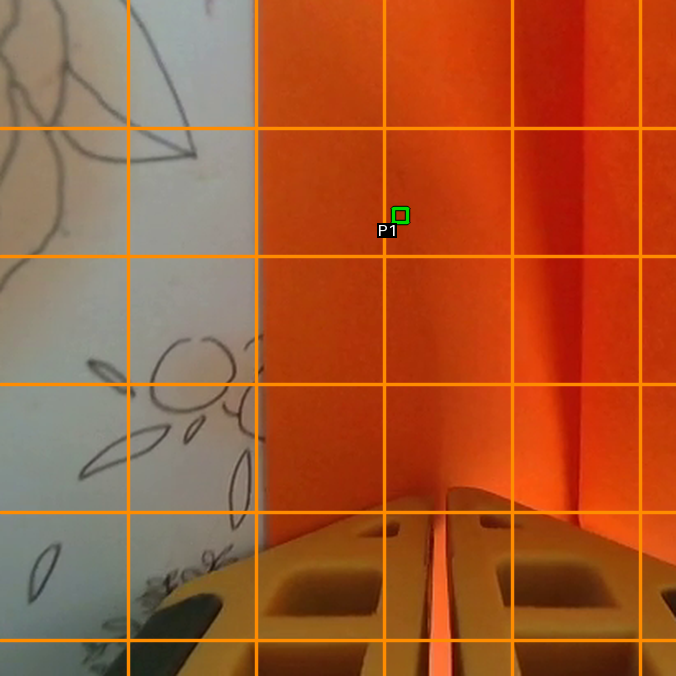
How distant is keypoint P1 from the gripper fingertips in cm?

4.8 cm from the fingertips.

